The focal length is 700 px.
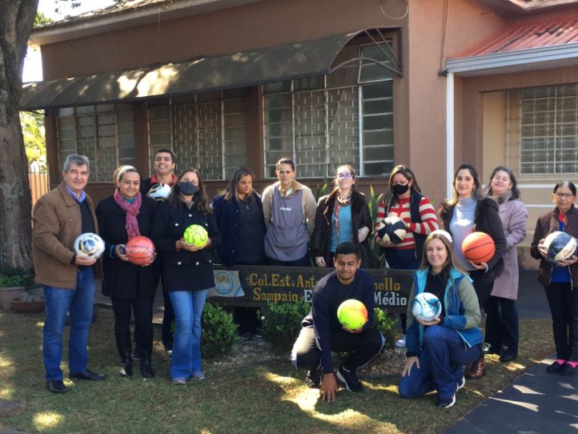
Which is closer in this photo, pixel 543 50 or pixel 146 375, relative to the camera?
pixel 146 375

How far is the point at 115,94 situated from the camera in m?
11.9

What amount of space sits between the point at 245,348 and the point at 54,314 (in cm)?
196

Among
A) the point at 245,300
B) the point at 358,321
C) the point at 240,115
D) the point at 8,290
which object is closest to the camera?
the point at 358,321

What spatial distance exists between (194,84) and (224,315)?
5.44 metres

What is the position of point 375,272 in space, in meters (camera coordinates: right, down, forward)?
(0.75, 0.49, 6.07)

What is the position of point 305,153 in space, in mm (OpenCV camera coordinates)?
(267, -1032, 11307)

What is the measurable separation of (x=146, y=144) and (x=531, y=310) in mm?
8147

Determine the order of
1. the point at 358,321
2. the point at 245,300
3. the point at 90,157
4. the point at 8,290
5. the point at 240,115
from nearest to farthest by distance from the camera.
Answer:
the point at 358,321, the point at 245,300, the point at 8,290, the point at 240,115, the point at 90,157

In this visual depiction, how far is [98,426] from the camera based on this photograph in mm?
4736

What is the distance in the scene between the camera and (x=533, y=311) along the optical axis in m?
8.22

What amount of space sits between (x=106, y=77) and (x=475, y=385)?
9.55 meters

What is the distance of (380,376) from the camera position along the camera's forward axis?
5.73 m

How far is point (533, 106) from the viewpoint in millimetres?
11632

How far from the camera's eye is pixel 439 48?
10444mm

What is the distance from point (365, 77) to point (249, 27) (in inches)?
92.6

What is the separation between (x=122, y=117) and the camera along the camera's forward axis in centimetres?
1408

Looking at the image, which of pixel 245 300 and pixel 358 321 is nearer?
pixel 358 321

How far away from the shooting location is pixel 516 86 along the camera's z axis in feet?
34.5

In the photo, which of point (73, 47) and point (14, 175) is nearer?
point (14, 175)

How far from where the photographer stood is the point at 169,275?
5569 mm

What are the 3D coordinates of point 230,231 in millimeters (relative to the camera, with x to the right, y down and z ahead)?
(-558, 141, 6606)

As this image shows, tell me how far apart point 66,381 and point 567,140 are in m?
8.91
